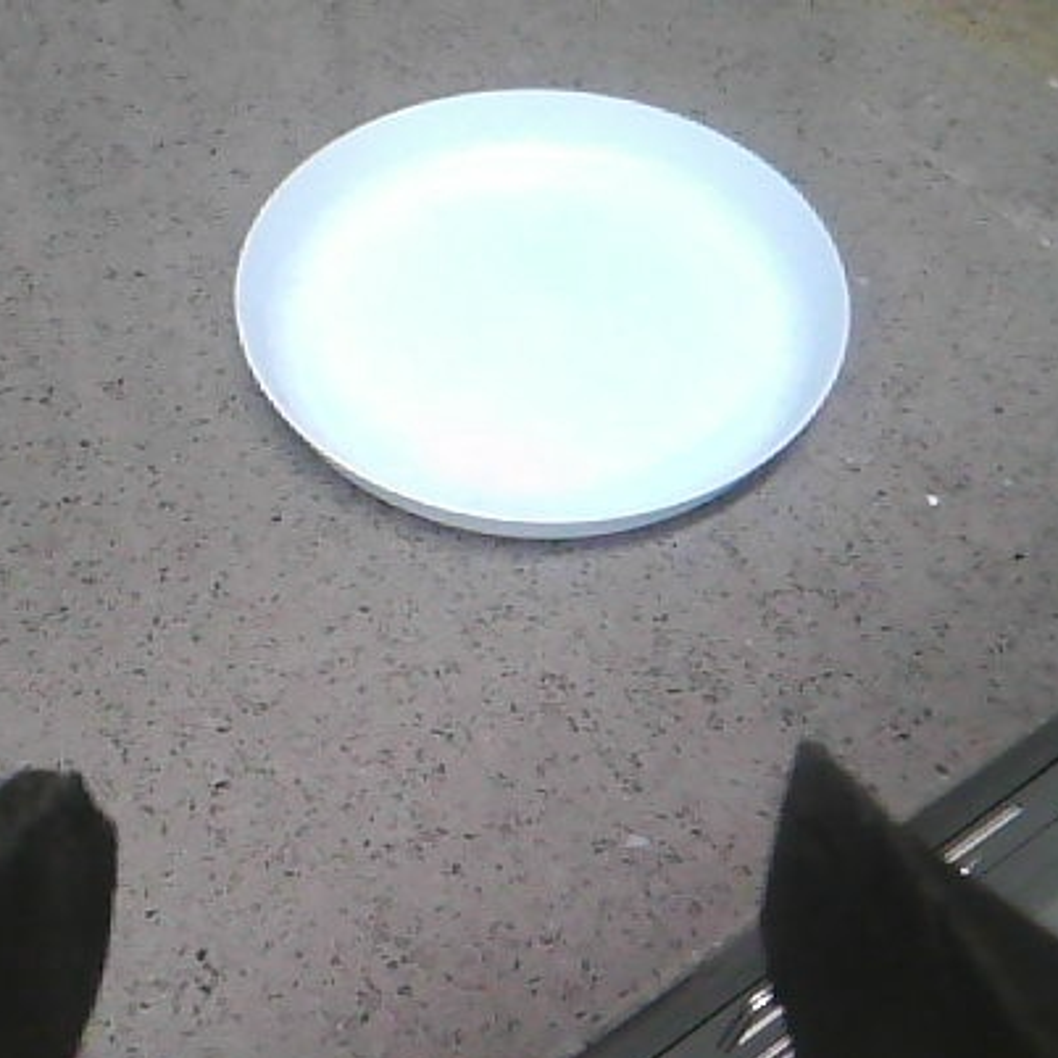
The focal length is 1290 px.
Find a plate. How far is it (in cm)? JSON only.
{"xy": [540, 314], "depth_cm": 40.3}
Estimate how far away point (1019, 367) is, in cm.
39.5
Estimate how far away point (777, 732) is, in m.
0.325
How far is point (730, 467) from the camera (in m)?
0.361
